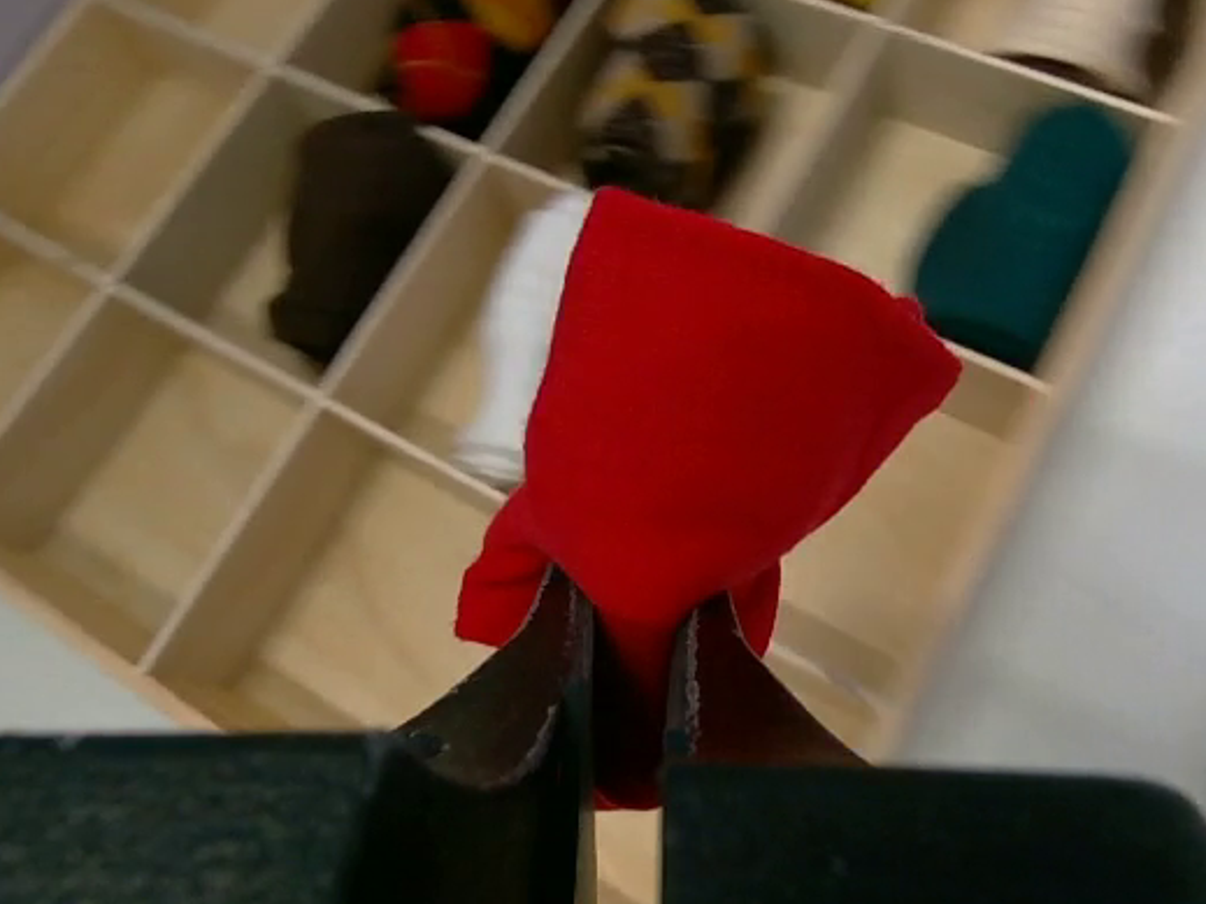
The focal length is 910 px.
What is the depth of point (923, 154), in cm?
36.1
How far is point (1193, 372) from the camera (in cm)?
32.3
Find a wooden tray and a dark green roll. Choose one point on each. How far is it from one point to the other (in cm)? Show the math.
Wooden tray: pixel (254, 528), depth ≈ 31.7 cm
Dark green roll: pixel (1007, 249), depth ≈ 29.0 cm
Gap across the image ≈ 27.0 cm
Depth gap = 31.7 - 29.0 = 2.7 cm
Distance = √(gap across the image² + depth gap²) = √(27.0² + 2.7²) = 27.1 cm
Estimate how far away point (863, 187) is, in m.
0.362
